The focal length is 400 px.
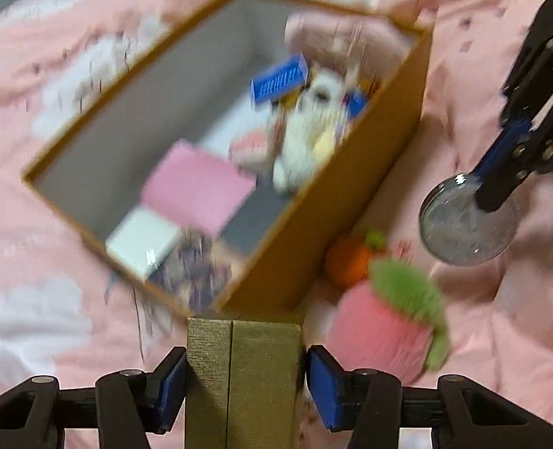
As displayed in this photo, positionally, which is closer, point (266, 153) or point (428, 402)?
point (428, 402)

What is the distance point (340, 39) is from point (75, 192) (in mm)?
275

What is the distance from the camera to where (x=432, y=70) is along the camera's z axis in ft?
1.230

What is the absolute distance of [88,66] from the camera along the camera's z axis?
1.541 ft

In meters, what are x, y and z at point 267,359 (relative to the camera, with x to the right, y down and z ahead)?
(-0.002, 0.040, 0.116)

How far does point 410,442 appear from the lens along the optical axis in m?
0.217

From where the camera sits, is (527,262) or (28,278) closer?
(527,262)

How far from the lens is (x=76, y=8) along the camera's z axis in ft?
2.271

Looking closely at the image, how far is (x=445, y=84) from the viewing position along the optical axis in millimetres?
360

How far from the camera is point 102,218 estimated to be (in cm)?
37.8

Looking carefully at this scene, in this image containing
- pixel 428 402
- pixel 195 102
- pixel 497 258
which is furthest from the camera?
pixel 195 102

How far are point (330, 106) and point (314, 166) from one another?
62mm

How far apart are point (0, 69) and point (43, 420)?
769mm

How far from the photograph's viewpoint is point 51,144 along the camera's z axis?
294 millimetres

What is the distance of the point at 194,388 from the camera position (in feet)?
0.383

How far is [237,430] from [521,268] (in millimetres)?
253

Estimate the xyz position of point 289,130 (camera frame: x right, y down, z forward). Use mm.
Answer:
(11, -74, 309)
